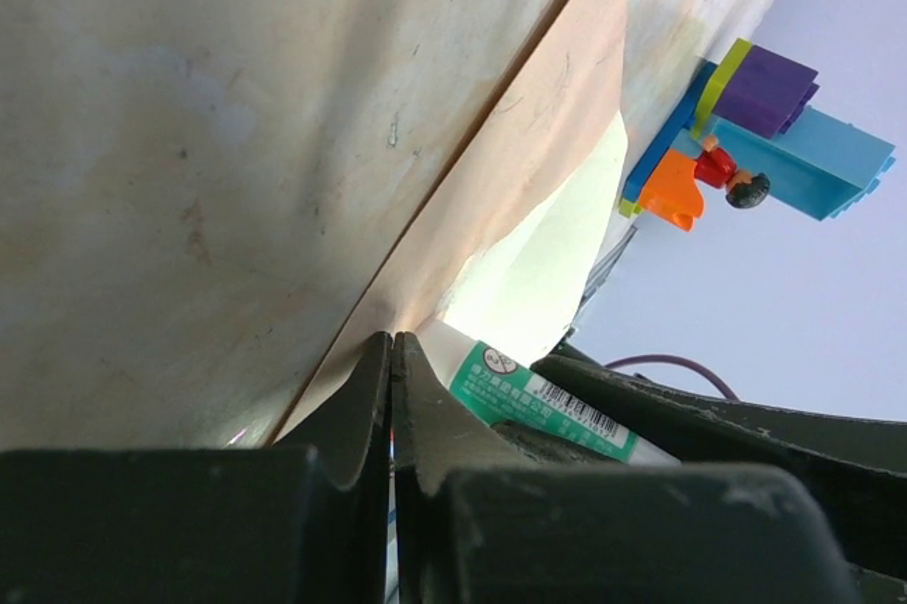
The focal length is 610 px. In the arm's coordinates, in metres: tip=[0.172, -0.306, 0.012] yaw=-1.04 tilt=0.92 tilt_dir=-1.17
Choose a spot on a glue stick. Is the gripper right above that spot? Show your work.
Glue stick: pixel (494, 386)
Where the gripper would land: (381, 339)
Error right in the image ≈ 0.014 m
Error up in the image ≈ -0.016 m
Image right, in the arm's axes = (cos(yaw), sin(yaw)) = (cos(-1.04), sin(-1.04)) = (0.506, -0.862)
Image up, in the arm's axes = (-sin(yaw), cos(yaw)) = (0.862, 0.506)
Move = error right × image right + error up × image up = 0.014 × (0.506, -0.862) + (-0.016) × (0.862, 0.506) = (-0.007, -0.020) m
New position = tip + move = (0.172, -0.306) + (-0.007, -0.020) = (0.165, -0.326) m
Length of the move = √((-0.007)² + (-0.020)²) = 0.021 m
Lined up (within 0.02 m)? 0.021 ≥ 0.02, so no
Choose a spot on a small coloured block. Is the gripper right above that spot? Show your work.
Small coloured block: pixel (742, 45)
Where the gripper would land: (381, 339)
Error right in the image ≈ 0.313 m
Error up in the image ≈ -0.081 m (measured parallel to the ground, though from here the point appears above the landing spot)
Image right, in the arm's axes = (cos(yaw), sin(yaw)) = (cos(-1.04), sin(-1.04)) = (0.506, -0.862)
Image up, in the arm's axes = (-sin(yaw), cos(yaw)) = (0.862, 0.506)
Move = error right × image right + error up × image up = 0.313 × (0.506, -0.862) + (-0.081) × (0.862, 0.506) = (0.089, -0.311) m
New position = tip + move = (0.172, -0.306) + (0.089, -0.311) = (0.261, -0.617) m
Length of the move = √(0.089² + (-0.311)²) = 0.323 m
Lined up (within 0.02 m)? 0.323 ≥ 0.02, so no
